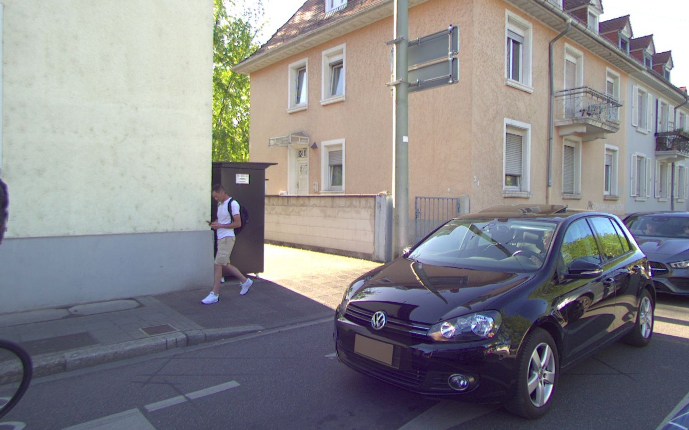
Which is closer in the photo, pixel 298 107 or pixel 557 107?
pixel 557 107

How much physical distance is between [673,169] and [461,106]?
2037 cm

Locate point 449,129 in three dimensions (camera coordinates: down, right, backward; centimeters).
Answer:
(-232, 295, -1276)

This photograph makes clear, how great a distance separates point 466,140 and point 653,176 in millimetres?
16437

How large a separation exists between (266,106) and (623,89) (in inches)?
621

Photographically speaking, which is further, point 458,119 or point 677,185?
point 677,185

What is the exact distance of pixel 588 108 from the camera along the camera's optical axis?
14925mm

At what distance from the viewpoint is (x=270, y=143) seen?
17.8 metres

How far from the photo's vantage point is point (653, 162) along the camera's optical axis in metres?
23.3

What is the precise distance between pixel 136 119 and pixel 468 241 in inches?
191

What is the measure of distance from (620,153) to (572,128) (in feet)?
20.0

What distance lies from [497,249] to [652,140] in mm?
22813

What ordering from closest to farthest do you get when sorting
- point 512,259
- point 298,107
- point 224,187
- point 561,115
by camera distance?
point 512,259
point 224,187
point 561,115
point 298,107

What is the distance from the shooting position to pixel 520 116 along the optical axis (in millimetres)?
13974

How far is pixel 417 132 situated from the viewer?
1355 cm

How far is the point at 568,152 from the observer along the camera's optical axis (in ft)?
55.6

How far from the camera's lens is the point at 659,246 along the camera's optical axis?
7.56 metres

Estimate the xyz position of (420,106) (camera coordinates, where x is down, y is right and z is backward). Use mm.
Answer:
(-3163, 2266, -13491)

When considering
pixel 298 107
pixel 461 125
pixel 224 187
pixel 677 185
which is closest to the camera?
pixel 224 187

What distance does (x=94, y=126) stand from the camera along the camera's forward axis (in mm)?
5927

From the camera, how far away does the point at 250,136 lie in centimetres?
2065

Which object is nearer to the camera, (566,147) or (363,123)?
(363,123)

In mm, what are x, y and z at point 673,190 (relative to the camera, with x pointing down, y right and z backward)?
(-1326, 18437, -26039)
